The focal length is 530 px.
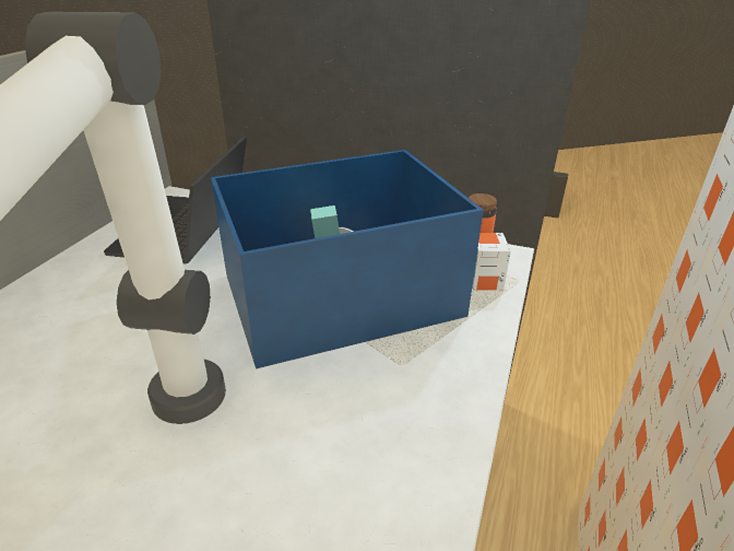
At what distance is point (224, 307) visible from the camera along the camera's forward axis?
101.5cm

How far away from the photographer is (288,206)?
42.06 inches

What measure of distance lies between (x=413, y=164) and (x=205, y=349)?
0.535 metres

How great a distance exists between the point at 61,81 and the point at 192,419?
1.639 feet

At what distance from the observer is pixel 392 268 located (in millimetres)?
871

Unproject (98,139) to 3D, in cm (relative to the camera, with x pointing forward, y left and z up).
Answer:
(54.6, 28.1, 14.2)

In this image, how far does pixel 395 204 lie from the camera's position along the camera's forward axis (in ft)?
3.821

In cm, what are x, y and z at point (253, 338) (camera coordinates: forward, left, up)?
(83.9, 18.0, -10.0)

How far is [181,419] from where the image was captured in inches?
30.13

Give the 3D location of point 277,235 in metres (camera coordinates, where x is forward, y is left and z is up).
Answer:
(1.094, 0.184, 0.083)

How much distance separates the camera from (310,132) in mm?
1628

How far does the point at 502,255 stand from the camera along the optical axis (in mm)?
1026

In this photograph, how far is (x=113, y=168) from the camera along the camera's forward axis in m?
0.566

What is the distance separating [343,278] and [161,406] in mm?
330

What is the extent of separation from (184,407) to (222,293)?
0.335 m

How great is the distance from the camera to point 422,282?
2.989 ft

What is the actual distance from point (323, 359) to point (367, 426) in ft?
0.531

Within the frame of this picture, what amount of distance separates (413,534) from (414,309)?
0.388 meters
